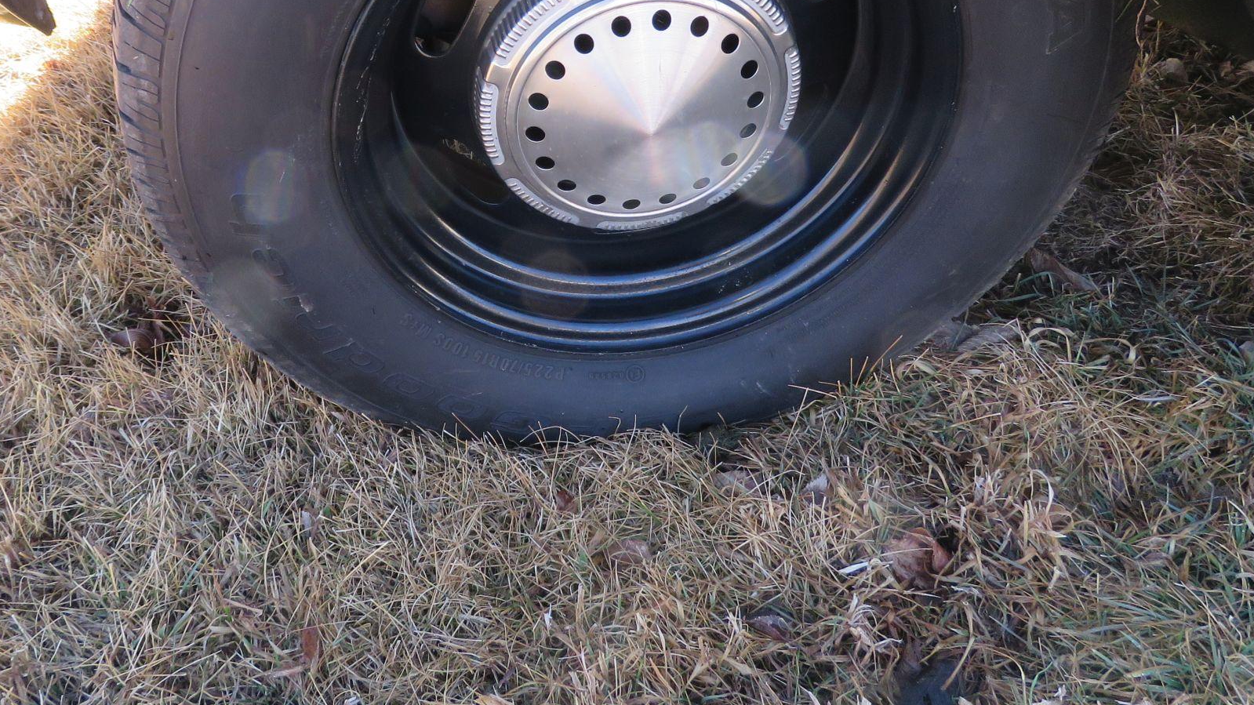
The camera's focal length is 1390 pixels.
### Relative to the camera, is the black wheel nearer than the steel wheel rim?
yes

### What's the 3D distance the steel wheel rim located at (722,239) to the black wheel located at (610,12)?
approx 23.0 centimeters

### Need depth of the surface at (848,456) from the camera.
I'd say 95.8 centimeters.

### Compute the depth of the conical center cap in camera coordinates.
Around 87.6 centimeters.

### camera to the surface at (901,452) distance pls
The camera is 96.2 centimeters from the surface at (901,452).

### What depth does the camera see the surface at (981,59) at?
It's about 85.6 centimeters away.

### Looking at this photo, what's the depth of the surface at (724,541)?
It's roughly 90.8 centimeters from the lens.

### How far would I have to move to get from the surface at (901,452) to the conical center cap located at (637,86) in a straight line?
roughly 32.3 centimeters

